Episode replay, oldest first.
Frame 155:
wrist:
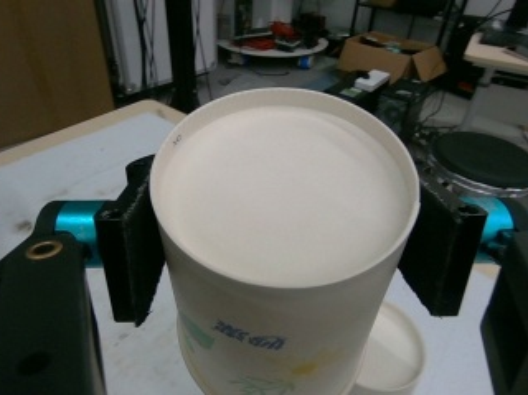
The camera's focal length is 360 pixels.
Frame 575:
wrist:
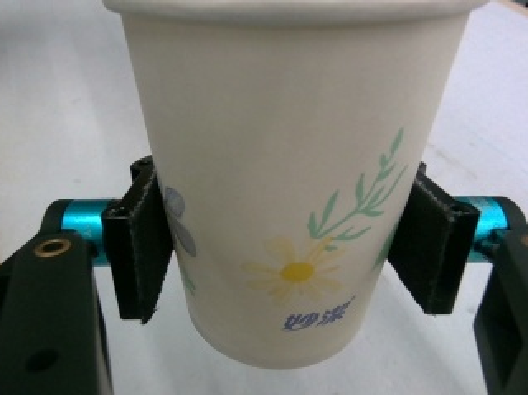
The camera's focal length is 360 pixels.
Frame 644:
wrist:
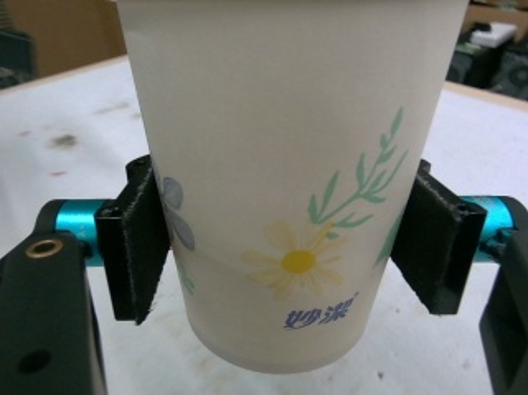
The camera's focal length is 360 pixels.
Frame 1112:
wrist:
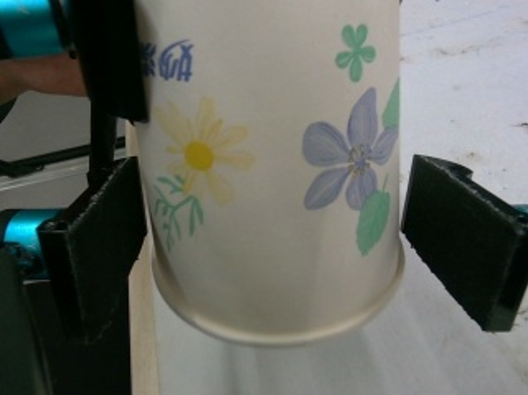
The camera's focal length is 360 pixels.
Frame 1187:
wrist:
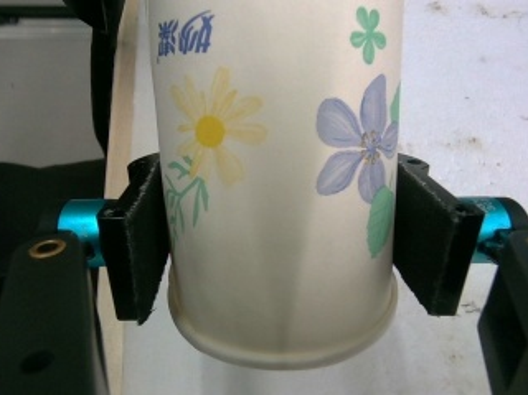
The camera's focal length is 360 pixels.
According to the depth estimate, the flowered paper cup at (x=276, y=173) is 2.9 inches from the camera.
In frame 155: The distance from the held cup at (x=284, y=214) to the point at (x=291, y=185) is 0.3 inches.
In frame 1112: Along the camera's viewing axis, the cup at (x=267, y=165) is 3.0 inches out.
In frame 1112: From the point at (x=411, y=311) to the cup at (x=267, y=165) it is 5.0 inches.
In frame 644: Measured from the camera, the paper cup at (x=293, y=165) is 2.5 inches away.
